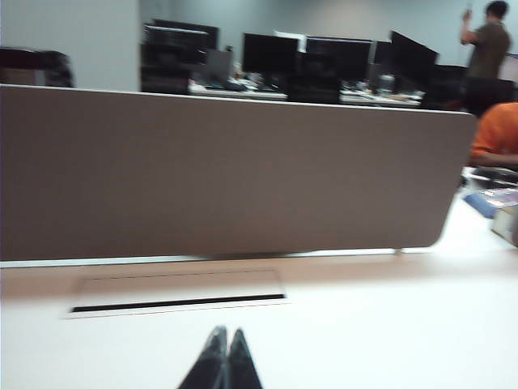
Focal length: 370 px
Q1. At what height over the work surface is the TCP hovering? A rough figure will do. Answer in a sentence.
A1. The tips are 37 centimetres up.

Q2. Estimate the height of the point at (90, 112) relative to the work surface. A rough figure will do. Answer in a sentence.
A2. It's 31 centimetres up.

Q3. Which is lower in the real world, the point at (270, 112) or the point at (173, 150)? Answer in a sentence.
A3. The point at (173, 150) is lower.

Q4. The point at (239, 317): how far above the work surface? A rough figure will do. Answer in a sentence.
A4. Its height is 0 centimetres.

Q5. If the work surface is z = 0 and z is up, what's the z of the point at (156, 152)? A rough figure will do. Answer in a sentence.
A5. It's 25 centimetres up.

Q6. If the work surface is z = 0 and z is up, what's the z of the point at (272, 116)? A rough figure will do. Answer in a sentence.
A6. Its height is 32 centimetres.

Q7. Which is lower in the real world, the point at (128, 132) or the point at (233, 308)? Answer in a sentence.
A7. It's the point at (233, 308).

